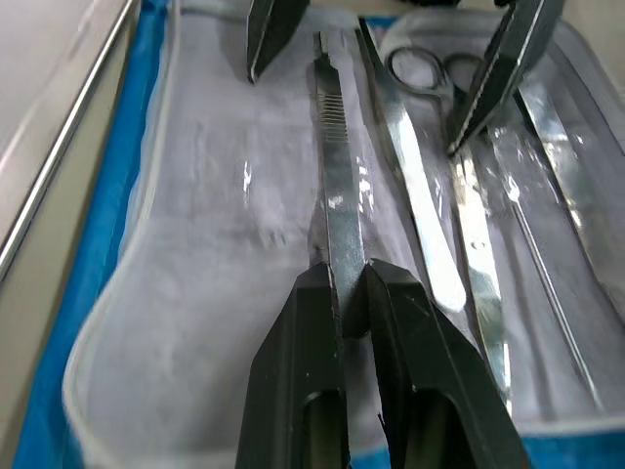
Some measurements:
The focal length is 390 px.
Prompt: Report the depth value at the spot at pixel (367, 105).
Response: 5.7in

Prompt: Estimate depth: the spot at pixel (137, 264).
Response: 4.1in

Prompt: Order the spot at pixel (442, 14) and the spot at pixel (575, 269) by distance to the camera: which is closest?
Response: The spot at pixel (575, 269)

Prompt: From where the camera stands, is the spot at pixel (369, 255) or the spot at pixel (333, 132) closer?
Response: The spot at pixel (369, 255)

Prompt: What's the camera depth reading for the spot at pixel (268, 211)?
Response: 4.6in

